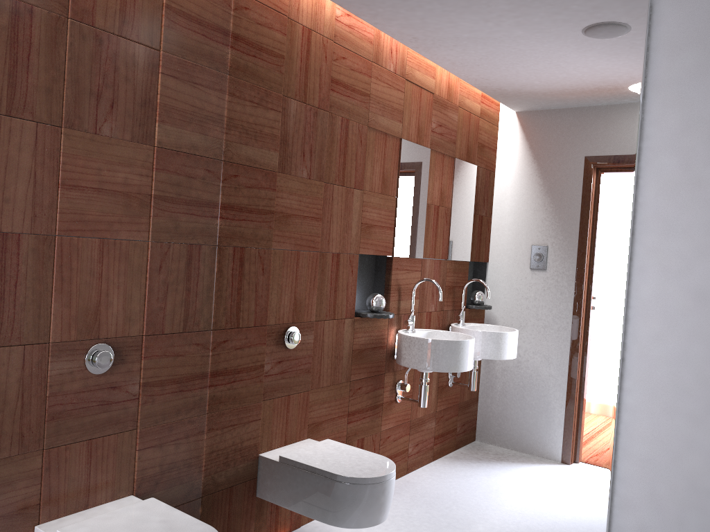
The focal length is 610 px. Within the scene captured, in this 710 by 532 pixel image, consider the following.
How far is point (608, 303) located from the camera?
4.86 feet

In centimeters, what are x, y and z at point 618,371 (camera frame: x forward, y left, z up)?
(147, -63, -25)

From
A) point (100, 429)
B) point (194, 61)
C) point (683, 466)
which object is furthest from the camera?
point (194, 61)

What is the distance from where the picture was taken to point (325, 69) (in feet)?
6.60

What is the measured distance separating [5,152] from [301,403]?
115 cm

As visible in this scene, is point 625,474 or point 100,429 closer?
point 625,474

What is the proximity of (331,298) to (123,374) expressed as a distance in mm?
730

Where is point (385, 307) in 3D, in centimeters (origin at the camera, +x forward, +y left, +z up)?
(186, -9, -13)

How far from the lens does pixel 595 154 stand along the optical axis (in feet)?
4.95

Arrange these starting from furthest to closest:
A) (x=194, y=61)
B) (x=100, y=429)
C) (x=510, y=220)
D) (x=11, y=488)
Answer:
(x=194, y=61) → (x=100, y=429) → (x=11, y=488) → (x=510, y=220)

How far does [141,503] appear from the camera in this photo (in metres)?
1.96

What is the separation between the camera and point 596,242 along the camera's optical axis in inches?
59.1

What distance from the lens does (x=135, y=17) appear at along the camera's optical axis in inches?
77.3

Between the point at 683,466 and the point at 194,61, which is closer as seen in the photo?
the point at 683,466

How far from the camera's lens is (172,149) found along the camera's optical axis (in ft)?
6.90

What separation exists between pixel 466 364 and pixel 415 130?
0.69m

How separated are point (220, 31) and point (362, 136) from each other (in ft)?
2.46

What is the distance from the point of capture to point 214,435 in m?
2.29

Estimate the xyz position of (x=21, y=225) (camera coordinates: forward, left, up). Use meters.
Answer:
(1.73, 0.94, 0.11)

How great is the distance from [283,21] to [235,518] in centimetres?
177

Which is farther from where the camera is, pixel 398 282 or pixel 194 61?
pixel 194 61

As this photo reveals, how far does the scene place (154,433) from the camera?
2.12m

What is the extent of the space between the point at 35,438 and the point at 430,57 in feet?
5.26
